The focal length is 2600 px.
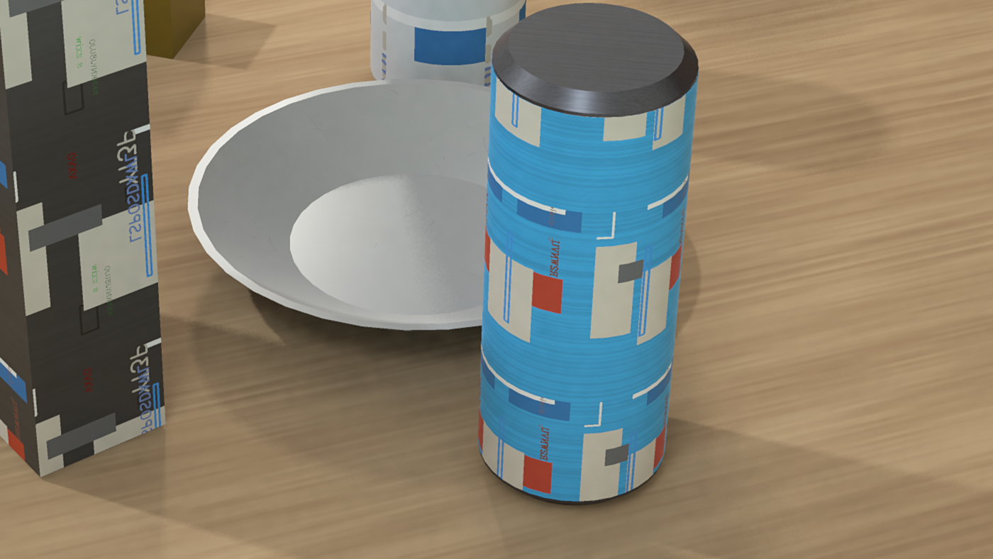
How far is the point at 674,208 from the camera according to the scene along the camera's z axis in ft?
2.214

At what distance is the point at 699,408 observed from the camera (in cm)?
76.0

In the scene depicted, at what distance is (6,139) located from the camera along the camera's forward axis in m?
0.662

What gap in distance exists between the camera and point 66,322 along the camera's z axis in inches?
27.65

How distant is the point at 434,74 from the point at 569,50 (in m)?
0.220

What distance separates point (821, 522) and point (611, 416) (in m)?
0.069

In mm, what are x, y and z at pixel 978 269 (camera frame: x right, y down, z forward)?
(153, -3, 823)

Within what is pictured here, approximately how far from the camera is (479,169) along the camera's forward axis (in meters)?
0.850

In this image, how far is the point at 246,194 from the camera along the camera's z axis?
821 mm

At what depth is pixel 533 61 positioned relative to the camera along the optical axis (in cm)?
65.7

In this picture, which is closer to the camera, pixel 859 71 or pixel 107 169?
pixel 107 169

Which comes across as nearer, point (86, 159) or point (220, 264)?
point (86, 159)

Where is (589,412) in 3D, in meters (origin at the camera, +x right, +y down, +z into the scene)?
(0.025, 0.036, 0.699)

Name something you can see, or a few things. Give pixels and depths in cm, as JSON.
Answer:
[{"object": "can", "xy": [583, 249], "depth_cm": 66.8}]

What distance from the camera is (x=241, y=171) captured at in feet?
2.712

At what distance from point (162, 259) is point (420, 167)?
0.307 feet

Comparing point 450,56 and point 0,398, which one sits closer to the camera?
point 0,398

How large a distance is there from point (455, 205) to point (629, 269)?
0.558ft
